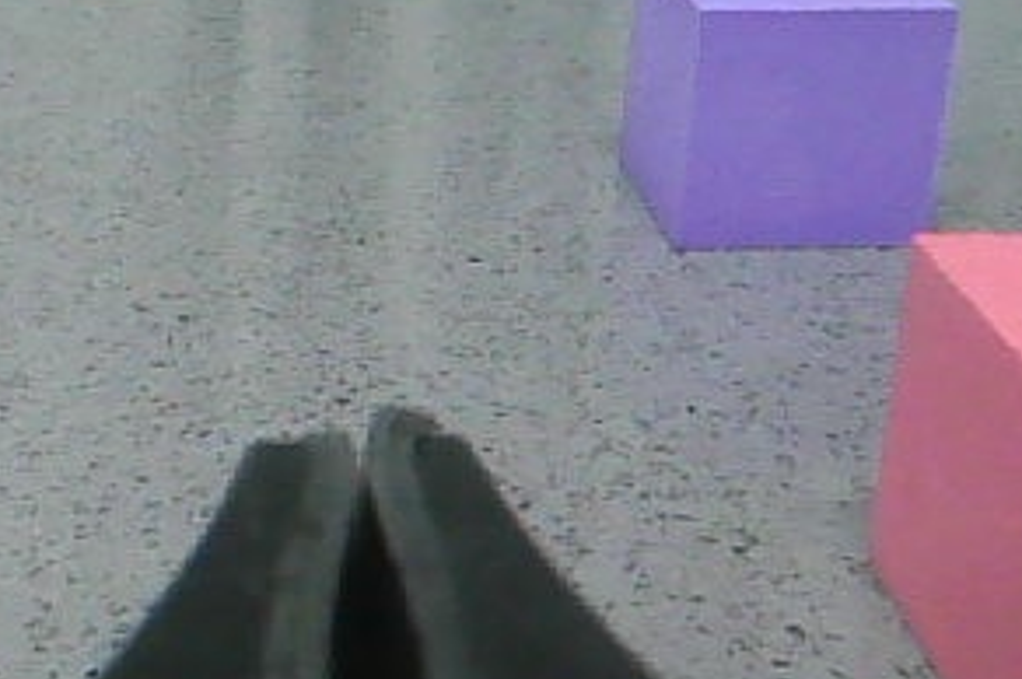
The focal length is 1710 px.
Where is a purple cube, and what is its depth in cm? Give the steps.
Pixel: (789, 64)
Endpoints: (628, 98), (946, 98)
Span in pixels = 946 - 628 = 318 px
True span ≈ 8.0 cm
Depth = focal length · true span / span in pixels = 1710 · 8.0 / 318 = 43.0 cm
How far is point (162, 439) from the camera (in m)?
0.321
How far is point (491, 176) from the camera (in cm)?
45.3
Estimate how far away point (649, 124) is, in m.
0.435
